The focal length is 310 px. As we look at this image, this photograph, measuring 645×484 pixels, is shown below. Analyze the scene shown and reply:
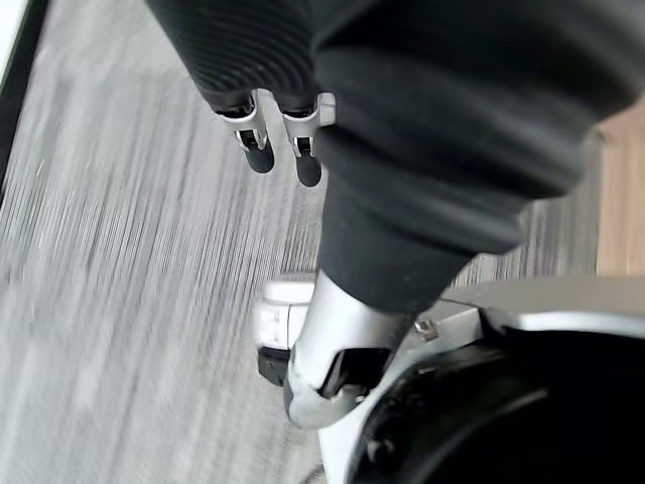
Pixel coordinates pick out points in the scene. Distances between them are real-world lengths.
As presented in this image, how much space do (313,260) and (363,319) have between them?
46.5cm

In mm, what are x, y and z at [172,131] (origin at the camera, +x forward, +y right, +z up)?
(540, -266, 220)

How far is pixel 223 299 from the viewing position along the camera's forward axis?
1.715 ft

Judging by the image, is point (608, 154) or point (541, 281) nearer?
point (541, 281)

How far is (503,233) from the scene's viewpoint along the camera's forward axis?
0.06 meters

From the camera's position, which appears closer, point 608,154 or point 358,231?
point 358,231

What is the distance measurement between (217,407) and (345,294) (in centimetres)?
52.5

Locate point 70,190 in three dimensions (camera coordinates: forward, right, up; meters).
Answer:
(0.520, -0.425, 0.116)

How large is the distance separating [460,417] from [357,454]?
33mm

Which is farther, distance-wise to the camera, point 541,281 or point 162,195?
point 162,195

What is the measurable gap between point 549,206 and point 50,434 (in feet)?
3.02

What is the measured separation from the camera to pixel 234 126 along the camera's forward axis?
13.2 cm

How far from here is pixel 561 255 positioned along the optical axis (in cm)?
56.6

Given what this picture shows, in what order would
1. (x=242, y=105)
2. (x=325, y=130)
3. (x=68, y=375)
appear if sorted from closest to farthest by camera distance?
(x=325, y=130), (x=242, y=105), (x=68, y=375)

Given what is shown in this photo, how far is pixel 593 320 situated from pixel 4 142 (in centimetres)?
75.5

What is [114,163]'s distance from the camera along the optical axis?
52.8cm

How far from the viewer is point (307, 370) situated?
73 mm

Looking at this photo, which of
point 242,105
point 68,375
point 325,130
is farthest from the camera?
point 68,375

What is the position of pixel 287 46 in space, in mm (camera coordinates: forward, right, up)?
(72, -9, 48)

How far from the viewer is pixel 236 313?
522mm

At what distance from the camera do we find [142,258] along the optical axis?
1.706ft

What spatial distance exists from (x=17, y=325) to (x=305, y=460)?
1.668 feet

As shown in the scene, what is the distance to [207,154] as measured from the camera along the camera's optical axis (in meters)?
0.54
